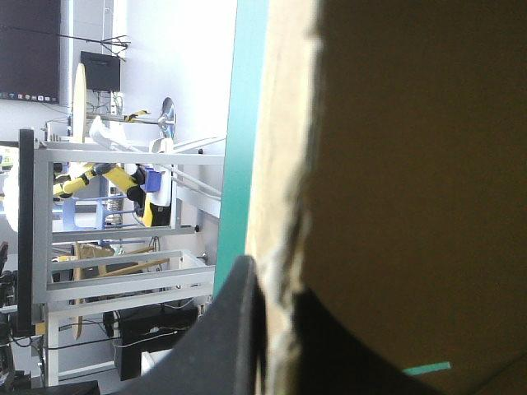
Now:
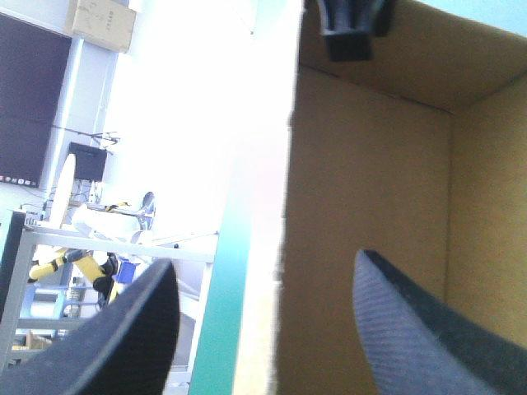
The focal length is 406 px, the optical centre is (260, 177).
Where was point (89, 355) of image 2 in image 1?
on the gripper
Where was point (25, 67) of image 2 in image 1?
out of view
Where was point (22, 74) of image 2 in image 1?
out of view
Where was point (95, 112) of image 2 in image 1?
[100, 15]
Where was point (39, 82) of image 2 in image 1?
out of view
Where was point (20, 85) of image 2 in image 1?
out of view
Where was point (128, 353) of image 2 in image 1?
on the gripper
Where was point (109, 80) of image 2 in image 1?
out of view
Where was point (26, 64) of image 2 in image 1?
out of view
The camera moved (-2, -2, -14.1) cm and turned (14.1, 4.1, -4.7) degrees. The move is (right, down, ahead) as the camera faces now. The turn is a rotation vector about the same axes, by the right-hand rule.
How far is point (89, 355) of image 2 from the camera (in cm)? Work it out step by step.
Same point in image 1: it moves with the camera, so can't triangulate
Depth ≈ 7.1 cm
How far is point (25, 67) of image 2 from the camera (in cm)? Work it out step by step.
Same point in image 1: out of view, so can't triangulate
Depth ≈ 402.7 cm
